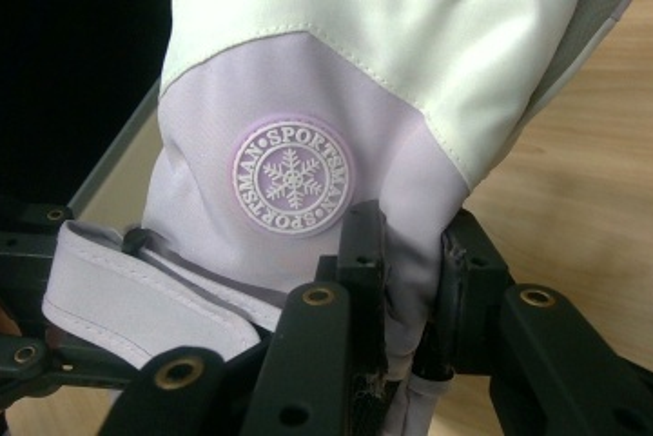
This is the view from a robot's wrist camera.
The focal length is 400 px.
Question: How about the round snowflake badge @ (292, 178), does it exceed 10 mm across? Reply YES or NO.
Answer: YES

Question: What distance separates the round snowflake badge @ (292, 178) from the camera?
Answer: 9.0 cm

